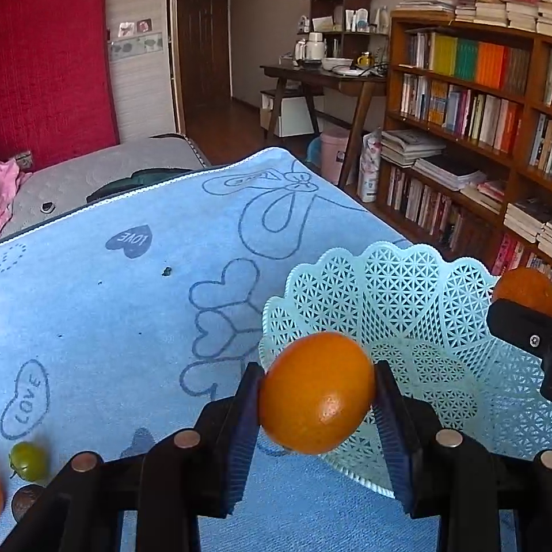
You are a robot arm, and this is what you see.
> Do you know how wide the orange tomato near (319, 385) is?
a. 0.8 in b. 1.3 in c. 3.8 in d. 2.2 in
b
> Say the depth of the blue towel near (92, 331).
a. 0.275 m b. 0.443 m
a
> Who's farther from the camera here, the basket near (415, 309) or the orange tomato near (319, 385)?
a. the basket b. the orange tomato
a
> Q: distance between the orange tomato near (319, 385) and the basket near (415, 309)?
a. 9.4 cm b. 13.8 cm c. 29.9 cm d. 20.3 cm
d
